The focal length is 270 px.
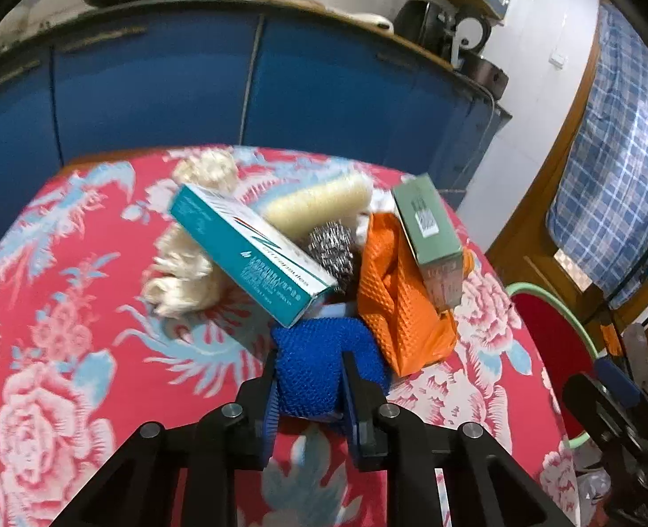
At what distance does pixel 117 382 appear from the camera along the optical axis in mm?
111

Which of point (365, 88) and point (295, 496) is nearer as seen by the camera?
point (295, 496)

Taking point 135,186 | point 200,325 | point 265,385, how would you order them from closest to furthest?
point 265,385 → point 200,325 → point 135,186

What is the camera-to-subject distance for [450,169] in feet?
3.563

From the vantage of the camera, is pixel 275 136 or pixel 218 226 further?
pixel 275 136

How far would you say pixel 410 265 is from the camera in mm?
145

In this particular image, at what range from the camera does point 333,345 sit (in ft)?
0.398

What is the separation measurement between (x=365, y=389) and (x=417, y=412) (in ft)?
0.272

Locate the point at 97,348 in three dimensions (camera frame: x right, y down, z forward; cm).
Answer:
(-13.8, 4.8, 11.9)

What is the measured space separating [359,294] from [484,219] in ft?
4.800

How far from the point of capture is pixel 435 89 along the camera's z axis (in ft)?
2.265

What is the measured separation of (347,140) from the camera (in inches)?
27.32

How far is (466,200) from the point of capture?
53.52 inches

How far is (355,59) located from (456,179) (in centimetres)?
88.6

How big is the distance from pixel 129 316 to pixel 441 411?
0.210 meters

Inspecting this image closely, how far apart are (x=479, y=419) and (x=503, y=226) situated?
1.402m

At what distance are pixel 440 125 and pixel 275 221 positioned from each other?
0.936 m

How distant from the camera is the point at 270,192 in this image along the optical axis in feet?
0.890

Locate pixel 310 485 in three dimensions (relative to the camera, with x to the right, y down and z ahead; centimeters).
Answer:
(-0.6, 10.8, 10.3)

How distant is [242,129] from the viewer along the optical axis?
1.696 feet

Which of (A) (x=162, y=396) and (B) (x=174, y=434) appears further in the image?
(A) (x=162, y=396)

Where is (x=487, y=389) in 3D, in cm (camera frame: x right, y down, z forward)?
(12.5, 9.1, 16.4)

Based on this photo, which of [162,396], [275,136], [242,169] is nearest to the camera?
[162,396]
